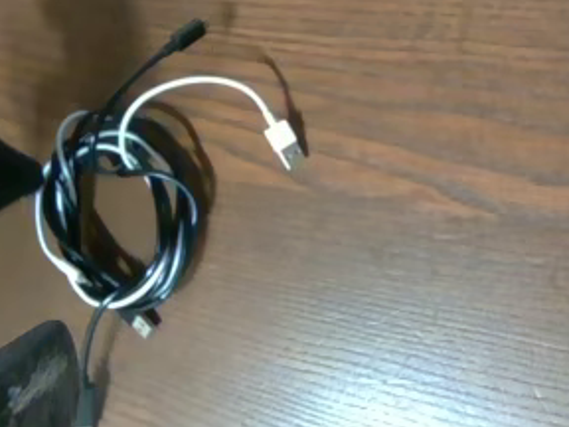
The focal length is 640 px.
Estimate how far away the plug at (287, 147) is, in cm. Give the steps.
Actual span ≈ 2.8 cm
Edge pixels: (275, 123), (297, 167)
Apparent span = sqrt((297 - 275)^2 + (167 - 123)^2) = 49 px
Distance = focal length * actual span / apparent span = 640 * 2.8 / 49 = 36.6 cm
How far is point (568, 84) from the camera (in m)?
0.315
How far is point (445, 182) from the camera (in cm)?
33.4
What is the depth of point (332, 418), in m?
0.345
